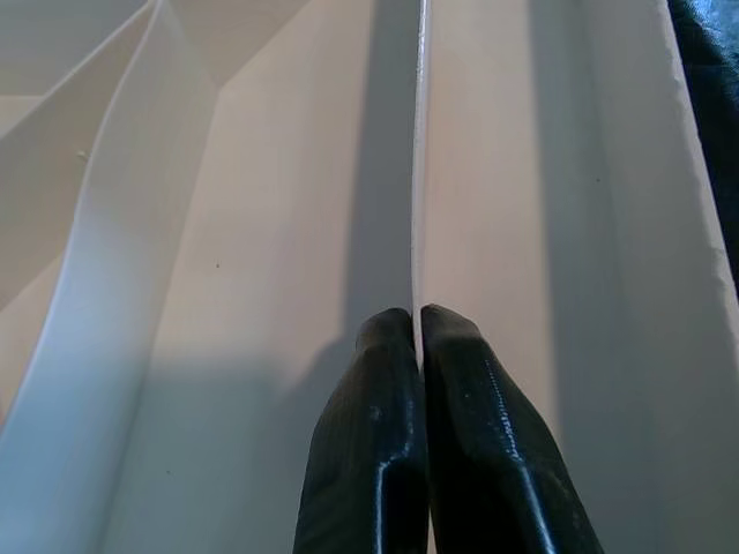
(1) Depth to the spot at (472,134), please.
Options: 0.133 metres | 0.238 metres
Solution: 0.133 metres
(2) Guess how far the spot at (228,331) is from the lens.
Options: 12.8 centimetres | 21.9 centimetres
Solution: 12.8 centimetres
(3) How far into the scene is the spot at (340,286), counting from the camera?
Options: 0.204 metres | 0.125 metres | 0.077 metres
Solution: 0.125 metres
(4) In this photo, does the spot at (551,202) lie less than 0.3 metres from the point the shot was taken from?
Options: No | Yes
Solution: Yes
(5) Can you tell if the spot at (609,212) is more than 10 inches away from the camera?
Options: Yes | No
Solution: No
